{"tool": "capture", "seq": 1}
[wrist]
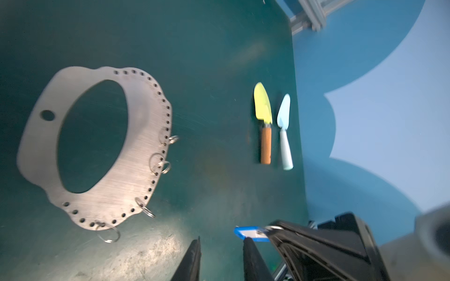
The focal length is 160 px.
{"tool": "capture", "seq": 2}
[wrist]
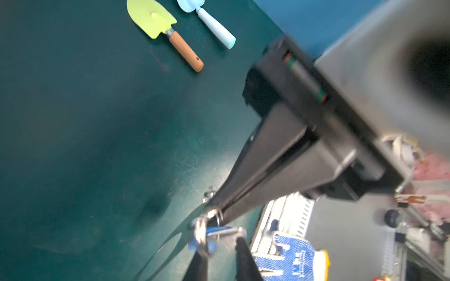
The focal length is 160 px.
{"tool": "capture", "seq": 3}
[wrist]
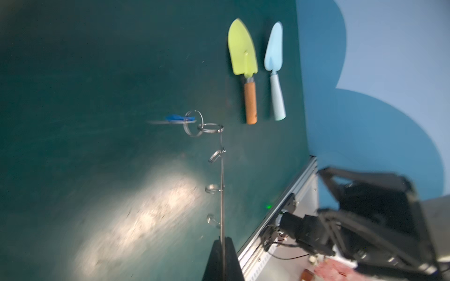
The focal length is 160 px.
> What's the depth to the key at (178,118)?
Around 25 cm
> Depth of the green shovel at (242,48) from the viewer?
Around 31 cm
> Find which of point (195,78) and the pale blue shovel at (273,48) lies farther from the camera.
The pale blue shovel at (273,48)
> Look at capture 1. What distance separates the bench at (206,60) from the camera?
Around 27 cm
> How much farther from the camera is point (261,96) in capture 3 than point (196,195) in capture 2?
8 cm
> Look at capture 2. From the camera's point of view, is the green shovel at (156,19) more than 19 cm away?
Yes
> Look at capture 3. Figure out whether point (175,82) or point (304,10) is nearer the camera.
Point (175,82)
